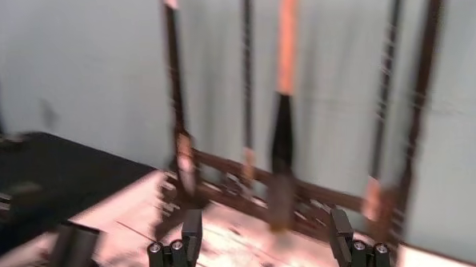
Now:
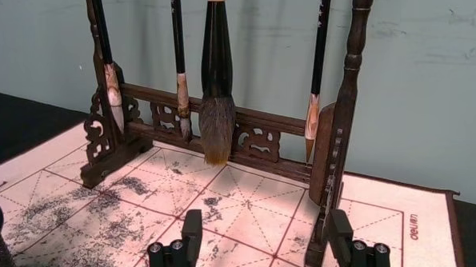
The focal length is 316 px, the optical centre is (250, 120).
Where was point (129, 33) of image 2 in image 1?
[201, 103]
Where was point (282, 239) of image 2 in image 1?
out of view
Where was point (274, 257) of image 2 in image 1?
out of view
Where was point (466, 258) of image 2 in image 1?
out of view
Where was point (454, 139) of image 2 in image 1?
out of view
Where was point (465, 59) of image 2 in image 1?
out of view
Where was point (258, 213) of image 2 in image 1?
out of view
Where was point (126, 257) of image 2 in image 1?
out of view
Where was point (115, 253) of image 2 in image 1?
out of view
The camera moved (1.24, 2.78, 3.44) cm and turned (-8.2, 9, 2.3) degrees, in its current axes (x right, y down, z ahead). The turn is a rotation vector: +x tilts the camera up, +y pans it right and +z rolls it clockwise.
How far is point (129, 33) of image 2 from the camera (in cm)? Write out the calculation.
Same point in image 1: (201, 103)
Lens distortion: small
Without the rotation = (201, 103) rotated by (8.2, -9, -2.3) degrees = (145, 58)
Parallax in y = 58 − 33 = 25 px
Pixels from centre = 58 − 120 = -62 px
Depth = (focal length × move down − pixels from centre × move ahead) ÷ parallax = (316 × 2.78 − (-62) × 3.44) ÷ 25 = (878.48 − (-213.28)) ÷ 25 = 1091.76 ÷ 25 = 43.7 cm
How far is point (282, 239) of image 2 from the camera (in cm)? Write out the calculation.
Same point in image 1: out of view, so can't triangulate
Depth ≈ 28.3 cm
